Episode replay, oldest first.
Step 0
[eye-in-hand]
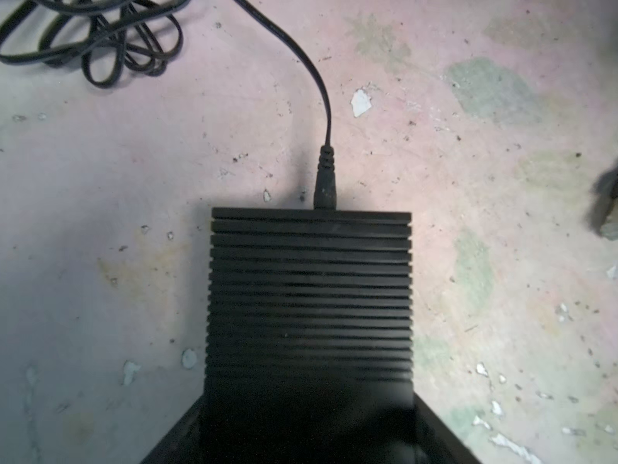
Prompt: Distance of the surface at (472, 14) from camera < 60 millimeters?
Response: No.

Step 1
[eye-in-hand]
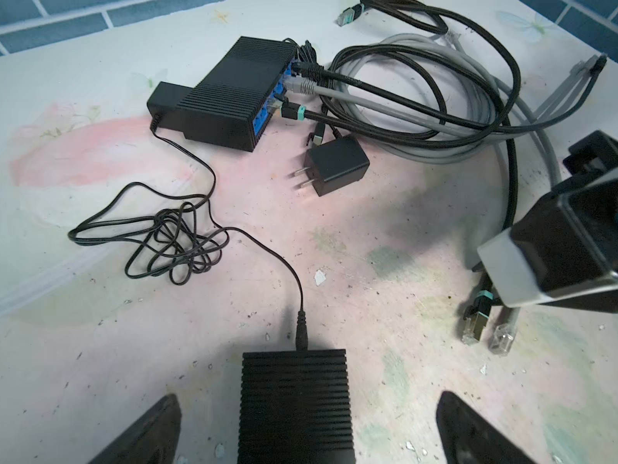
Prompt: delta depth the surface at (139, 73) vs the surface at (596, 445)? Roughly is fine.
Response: Roughly 146 millimeters.

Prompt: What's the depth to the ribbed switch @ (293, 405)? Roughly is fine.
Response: Roughly 147 millimeters.

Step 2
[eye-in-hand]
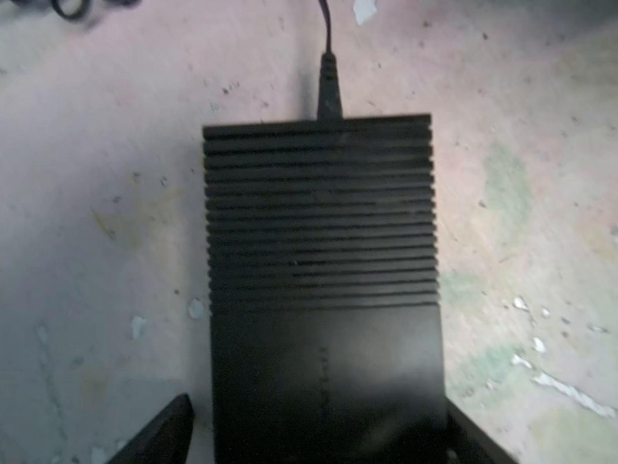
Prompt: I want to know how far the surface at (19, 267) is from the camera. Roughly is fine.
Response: Roughly 100 millimeters.

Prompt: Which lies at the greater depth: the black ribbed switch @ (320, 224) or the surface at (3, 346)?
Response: The surface at (3, 346).

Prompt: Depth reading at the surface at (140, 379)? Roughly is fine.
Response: Roughly 95 millimeters.

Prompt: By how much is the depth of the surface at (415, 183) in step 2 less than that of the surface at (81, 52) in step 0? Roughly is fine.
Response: 37 millimeters.

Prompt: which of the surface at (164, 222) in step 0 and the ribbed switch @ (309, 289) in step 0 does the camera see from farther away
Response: The surface at (164, 222) in step 0.

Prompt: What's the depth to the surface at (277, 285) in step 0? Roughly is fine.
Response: Roughly 81 millimeters.

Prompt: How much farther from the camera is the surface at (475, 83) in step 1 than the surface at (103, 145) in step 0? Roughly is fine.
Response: 209 millimeters.

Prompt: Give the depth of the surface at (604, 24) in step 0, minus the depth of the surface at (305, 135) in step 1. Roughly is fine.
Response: -143 millimeters.

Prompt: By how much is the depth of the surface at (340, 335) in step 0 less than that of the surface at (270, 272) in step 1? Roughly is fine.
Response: 134 millimeters.

